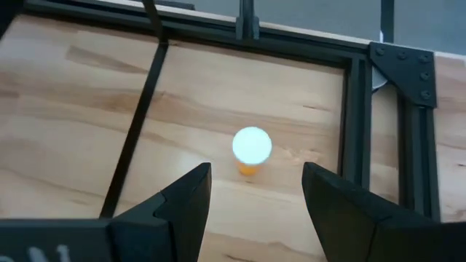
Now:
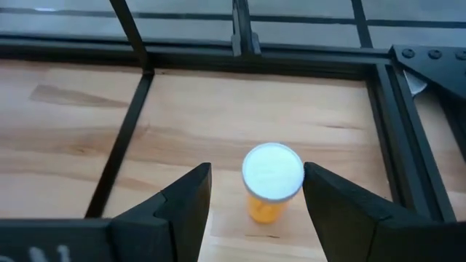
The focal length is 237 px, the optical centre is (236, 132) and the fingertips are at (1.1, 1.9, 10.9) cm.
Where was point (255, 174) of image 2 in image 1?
[240, 147]
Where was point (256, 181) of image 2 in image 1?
[242, 152]
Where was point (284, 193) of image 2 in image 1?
[260, 160]
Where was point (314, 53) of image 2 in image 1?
[305, 41]
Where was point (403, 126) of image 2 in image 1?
[358, 114]
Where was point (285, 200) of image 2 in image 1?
[260, 163]
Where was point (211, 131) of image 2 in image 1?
[214, 101]
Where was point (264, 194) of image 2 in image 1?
[245, 160]
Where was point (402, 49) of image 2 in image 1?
[376, 47]
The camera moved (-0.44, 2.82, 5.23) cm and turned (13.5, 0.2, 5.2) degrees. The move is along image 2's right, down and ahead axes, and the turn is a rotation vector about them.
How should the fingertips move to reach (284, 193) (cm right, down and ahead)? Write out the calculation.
Match in image 1: (260, 160)
Lens distortion: small
Corrected for the turn = (260, 160) rotated by (-13.5, -0.2, -5.2) degrees = (266, 217)
Shift in y = 217 - 193 = 24 px
Pixels from centre = 217 - 132 = 85 px
Depth = (focal length * move down - pixels from centre * move ahead) / shift = (237 * 2.82 - 85 * 5.23) / 24 = (668.34 - 444.55) / 24 = 223.79 / 24 = 9.3 cm
Right of the camera = (x - centre x) * depth / focal length = (284 - 236) * 9.3 / 237 = 1.9 cm
Down from the camera = (y - centre y) * depth / focal length = (193 - 132) * 9.3 / 237 = 2.4 cm
Offset = (right, down, depth) - fingertips = (1.9, 2.4, 9.3) - (1.1, 1.9, 10.9) = (0.8, 0.5, -1.6) cm
Is that point where the fingertips would close? yes
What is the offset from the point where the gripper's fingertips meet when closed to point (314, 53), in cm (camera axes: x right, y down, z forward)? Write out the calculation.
Match in image 1: (305, 41)
Lens distortion: small
Corrected for the turn = (305, 41) rotated by (-13.5, -0.2, -5.2) degrees = (294, 95)
Shift in y = 95 - 53 = 42 px
Pixels from centre = 95 - 132 = -37 px
Depth = (focal length * move down - pixels from centre * move ahead) / shift = (237 * 2.82 - (-37) * 5.23) / 42 = (668.34 - (-193.51)) / 42 = 861.85 / 42 = 20.5 cm
Right of the camera = (x - centre x) * depth / focal length = (314 - 236) * 20.5 / 237 = 6.7 cm
Down from the camera = (y - centre y) * depth / focal length = (53 - 132) * 20.5 / 237 = -6.8 cm
Offset = (right, down, depth) - fingertips = (6.7, -6.8, 20.5) - (1.1, 1.9, 10.9) = (5.6, -8.7, 9.6) cm
Is that point where the fingertips would close? no
